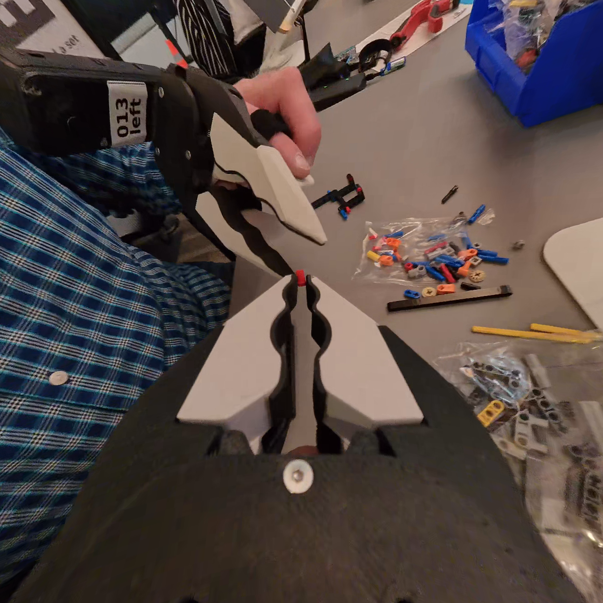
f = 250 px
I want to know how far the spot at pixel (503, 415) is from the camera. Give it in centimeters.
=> around 18.3 cm
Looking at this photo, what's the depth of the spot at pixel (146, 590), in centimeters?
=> around 3.7 cm
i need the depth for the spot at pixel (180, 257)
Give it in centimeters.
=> around 182.7 cm
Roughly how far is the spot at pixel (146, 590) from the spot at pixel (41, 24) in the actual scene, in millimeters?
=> around 777 mm
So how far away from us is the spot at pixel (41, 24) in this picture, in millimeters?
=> around 434 mm
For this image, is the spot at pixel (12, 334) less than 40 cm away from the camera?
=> yes
